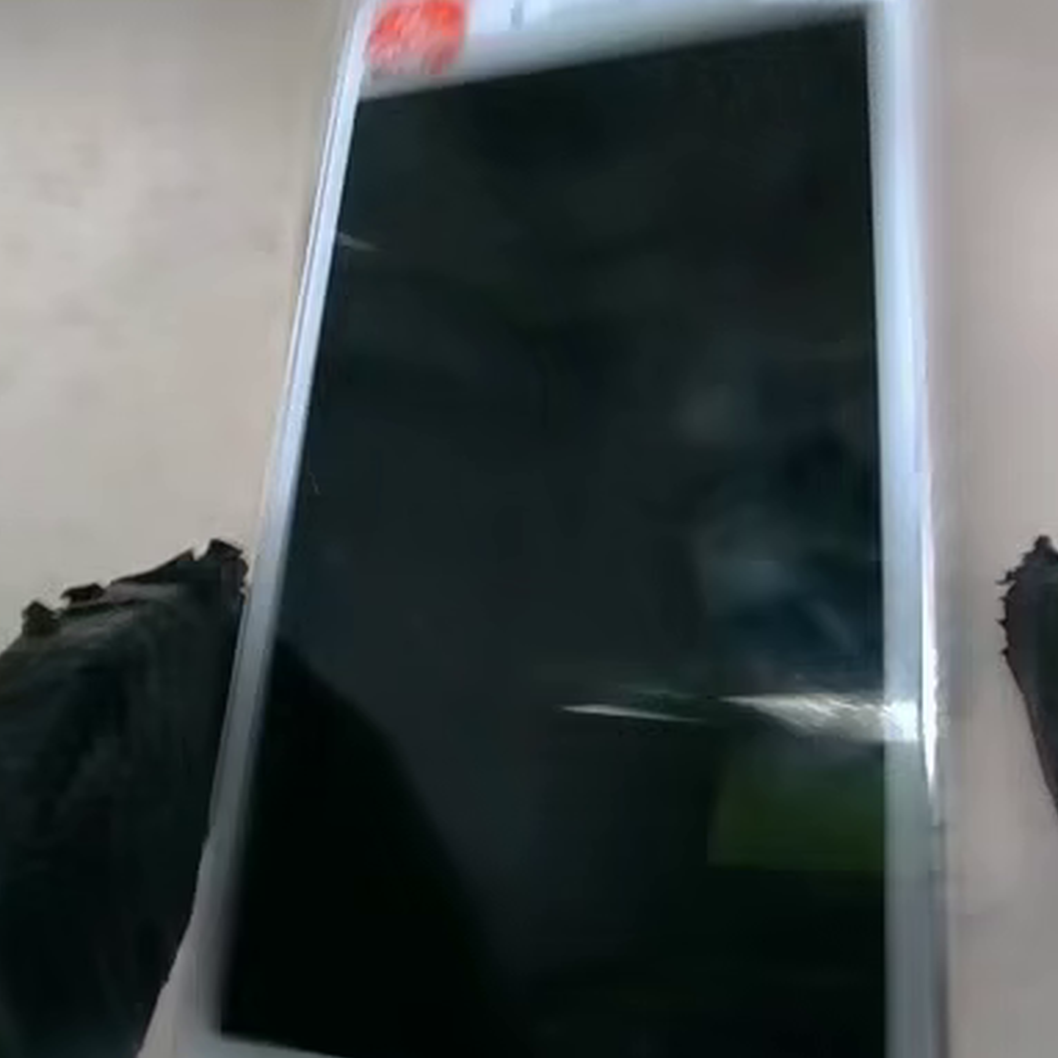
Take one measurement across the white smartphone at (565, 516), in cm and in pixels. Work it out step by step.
Actual span ≈ 5.6 cm
Edge pixels: (266, 516), (932, 516)
Span in pixels = 932 - 266 = 666 px
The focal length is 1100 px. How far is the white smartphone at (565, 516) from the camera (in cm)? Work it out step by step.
Depth = focal length · actual span / span in pixels = 1100 · 5.6 / 666 = 9.2 cm
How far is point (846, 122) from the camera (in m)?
0.095
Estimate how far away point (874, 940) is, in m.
0.074
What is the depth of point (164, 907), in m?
0.080
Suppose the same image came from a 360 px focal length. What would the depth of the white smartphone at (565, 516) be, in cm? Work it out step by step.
Depth = focal length · actual span / span in pixels = 360 · 5.6 / 666 = 3.0 cm
